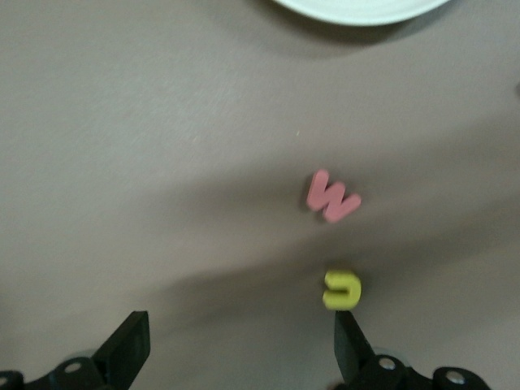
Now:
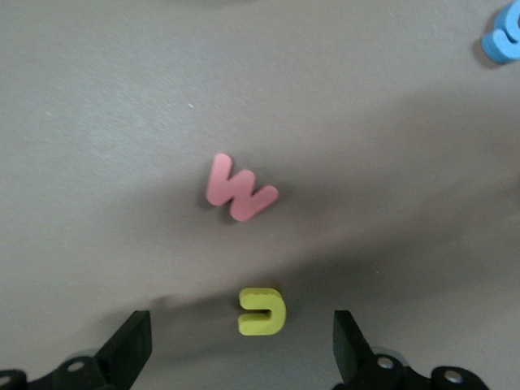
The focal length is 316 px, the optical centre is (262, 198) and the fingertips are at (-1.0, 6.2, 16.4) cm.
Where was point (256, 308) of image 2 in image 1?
[338, 288]
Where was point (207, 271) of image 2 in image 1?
[302, 258]
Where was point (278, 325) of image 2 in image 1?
[354, 301]
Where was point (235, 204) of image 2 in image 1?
[329, 209]
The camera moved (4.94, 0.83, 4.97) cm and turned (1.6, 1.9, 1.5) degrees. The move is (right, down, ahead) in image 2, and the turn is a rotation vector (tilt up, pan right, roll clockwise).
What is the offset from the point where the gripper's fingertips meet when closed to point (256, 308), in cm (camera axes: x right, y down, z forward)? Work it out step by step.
Match in image 1: (338, 288)
Lens distortion: small
With the camera's turn undone = (338, 288) rotated by (-1.6, -1.9, -1.5) degrees = (330, 295)
Disparity in x = 330 - 256 = 74 px
Pixels from centre = 330 - 262 = 68 px
Depth = (focal length · move right - pixels from centre · move ahead) / disparity = (316 · 4.94 - 68 · 4.97) / 74 = (1561.04 - 337.96) / 74 = 1223.08 / 74 = 16.5 cm
Right of the camera = (x - centre x) · depth / focal length = (256 - 262) · 16.5 / 316 = -0.3 cm
Down from the camera = (y - centre y) · depth / focal length = (308 - 198) · 16.5 / 316 = 5.7 cm
Offset = (right, down, depth) - fingertips = (-0.3, 5.7, 16.5) - (-1.0, 6.2, 16.4) = (0.7, -0.5, 0.1) cm
Between the fingers? yes
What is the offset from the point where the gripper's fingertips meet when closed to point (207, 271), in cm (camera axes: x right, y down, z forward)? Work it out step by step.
Match in image 1: (302, 258)
Lens distortion: small
With the camera's turn undone = (302, 258) rotated by (-1.6, -1.9, -1.5) degrees = (293, 266)
Disparity in x = 293 - 207 = 86 px
Pixels from centre = 293 - 262 = 31 px
Depth = (focal length · move right - pixels from centre · move ahead) / disparity = (316 · 4.94 - 31 · 4.97) / 86 = (1561.04 - 154.07) / 86 = 1406.97 / 86 = 16.4 cm
Right of the camera = (x - centre x) · depth / focal length = (207 - 262) · 16.4 / 316 = -2.9 cm
Down from the camera = (y - centre y) · depth / focal length = (271 - 198) · 16.4 / 316 = 3.8 cm
Offset = (right, down, depth) - fingertips = (-2.9, 3.8, 16.4) - (-1.0, 6.2, 16.4) = (-1.9, -2.4, 0.0) cm
Between the fingers? no
